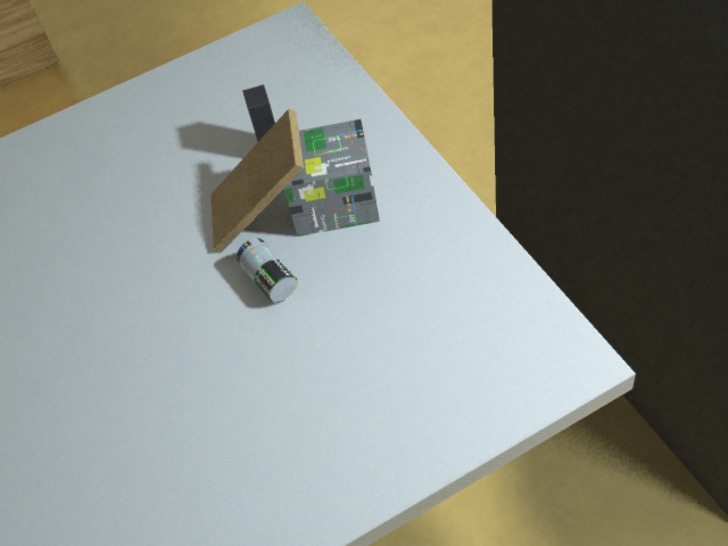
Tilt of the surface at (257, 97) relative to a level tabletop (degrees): 0 deg
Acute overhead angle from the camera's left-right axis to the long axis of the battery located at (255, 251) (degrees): 54 deg
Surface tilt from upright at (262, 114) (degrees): 0 deg
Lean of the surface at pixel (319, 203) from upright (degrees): 0 deg
